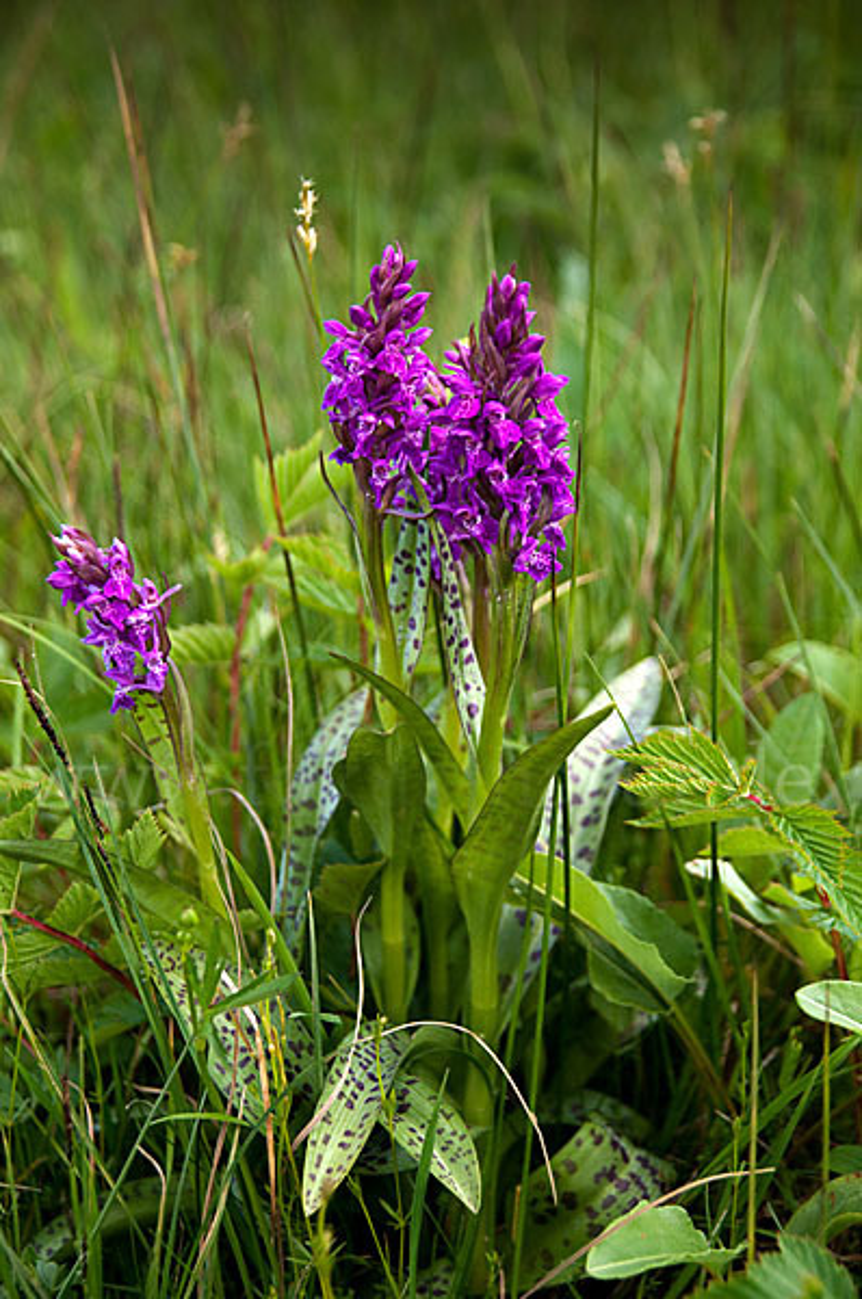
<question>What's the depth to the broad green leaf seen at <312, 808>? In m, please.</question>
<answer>That's 0.495 m.</answer>
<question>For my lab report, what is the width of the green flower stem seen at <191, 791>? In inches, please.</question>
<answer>Roughly 0.2 in.</answer>
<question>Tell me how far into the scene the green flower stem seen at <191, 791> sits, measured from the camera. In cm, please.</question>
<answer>The camera is 43.5 cm from the green flower stem seen at <191, 791>.</answer>
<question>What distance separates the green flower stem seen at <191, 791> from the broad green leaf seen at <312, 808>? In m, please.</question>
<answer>Around 0.066 m, point to point.</answer>
